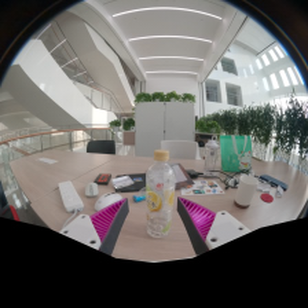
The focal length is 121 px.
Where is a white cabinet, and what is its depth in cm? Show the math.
Location: (165, 127)
Opposite edges: (136, 129), (194, 129)
Span in pixels = 194 - 136 = 58 px
True span ≈ 154.0 cm
Depth = focal length · true span / span in pixels = 121 · 154.0 / 58 = 321.3 cm
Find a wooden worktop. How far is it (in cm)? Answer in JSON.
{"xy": [151, 237], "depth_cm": 25.9}
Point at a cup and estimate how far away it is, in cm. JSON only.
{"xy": [244, 197], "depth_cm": 32.1}
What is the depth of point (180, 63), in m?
6.156
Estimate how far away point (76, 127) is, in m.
3.596
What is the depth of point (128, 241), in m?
0.240
